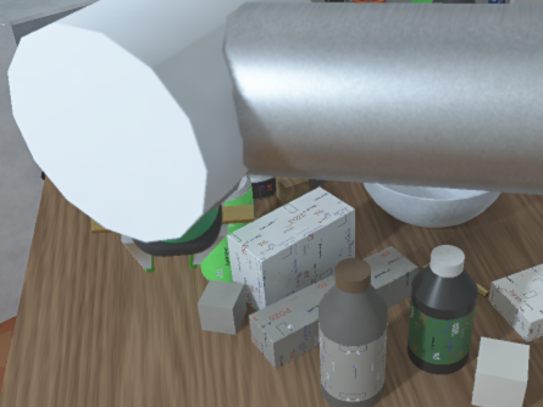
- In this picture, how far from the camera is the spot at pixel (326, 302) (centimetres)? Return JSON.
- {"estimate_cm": 60.5}
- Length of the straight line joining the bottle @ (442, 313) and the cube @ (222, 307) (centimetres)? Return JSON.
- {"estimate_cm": 22.3}
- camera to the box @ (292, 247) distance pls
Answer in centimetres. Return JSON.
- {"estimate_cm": 72.7}
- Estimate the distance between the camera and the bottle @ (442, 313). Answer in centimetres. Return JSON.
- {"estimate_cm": 62.8}
